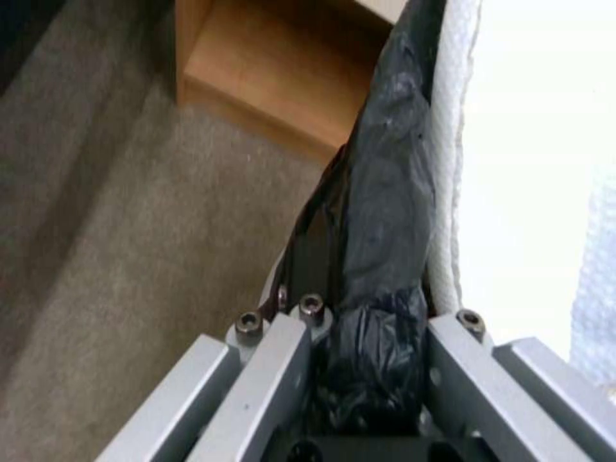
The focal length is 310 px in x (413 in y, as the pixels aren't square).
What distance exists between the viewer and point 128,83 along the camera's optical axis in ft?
1.808

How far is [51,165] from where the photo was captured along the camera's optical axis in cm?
46.7

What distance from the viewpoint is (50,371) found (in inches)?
15.46

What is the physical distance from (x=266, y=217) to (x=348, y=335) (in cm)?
49.4

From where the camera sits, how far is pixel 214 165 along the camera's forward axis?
56.0cm

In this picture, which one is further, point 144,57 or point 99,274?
point 144,57

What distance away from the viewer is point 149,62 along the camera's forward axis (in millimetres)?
578

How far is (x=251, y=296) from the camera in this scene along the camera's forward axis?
0.511 metres

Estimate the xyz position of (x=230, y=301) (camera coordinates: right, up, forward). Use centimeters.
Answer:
(-12.2, -8.4, 49.7)

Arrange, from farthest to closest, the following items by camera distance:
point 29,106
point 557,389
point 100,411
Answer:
point 29,106 → point 100,411 → point 557,389

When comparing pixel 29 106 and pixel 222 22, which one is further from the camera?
pixel 222 22

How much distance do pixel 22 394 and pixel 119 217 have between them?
20.1cm

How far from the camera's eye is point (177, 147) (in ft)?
1.793

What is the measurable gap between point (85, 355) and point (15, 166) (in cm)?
23.6

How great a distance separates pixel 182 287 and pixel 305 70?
14.96 inches

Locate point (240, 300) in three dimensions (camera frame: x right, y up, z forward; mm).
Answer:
(-105, -84, 503)

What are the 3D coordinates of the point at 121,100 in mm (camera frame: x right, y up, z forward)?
(-319, 169, 536)

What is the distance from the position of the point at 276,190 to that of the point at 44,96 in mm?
389

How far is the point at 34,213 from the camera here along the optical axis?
440 mm

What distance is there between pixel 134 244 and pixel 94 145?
144mm

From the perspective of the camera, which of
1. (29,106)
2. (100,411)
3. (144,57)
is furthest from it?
(144,57)

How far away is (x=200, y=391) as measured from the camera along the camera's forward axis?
0.225 ft

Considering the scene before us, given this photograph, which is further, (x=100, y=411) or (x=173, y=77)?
(x=173, y=77)
